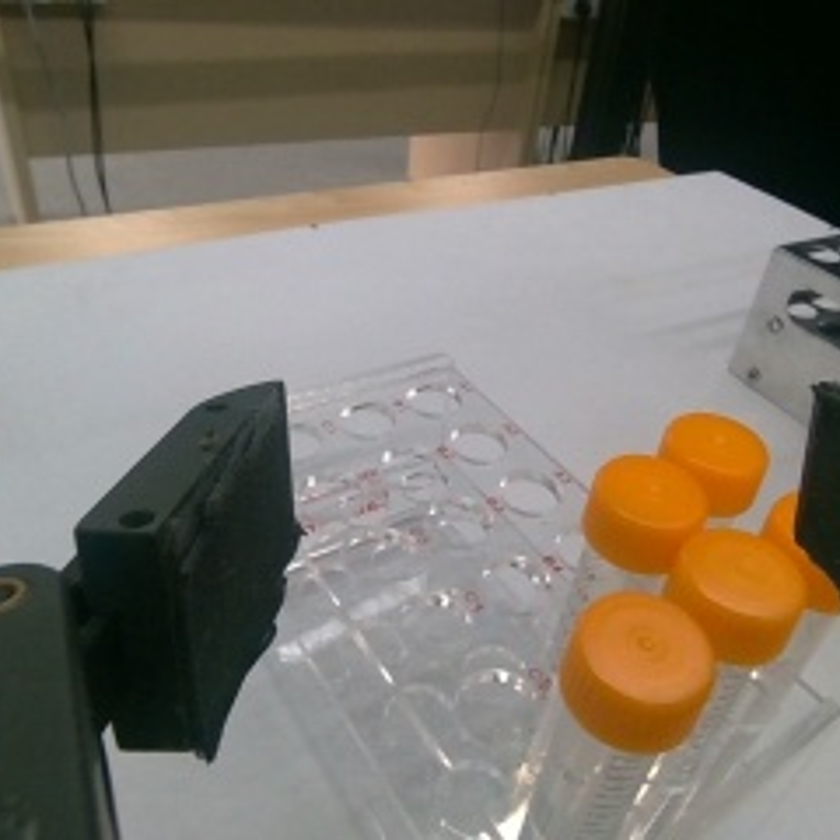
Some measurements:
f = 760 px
the orange cap seen at (635, 680) distance from lens:
10.2 centimetres
grip width for the orange cap seen at (635, 680):
2.0 centimetres
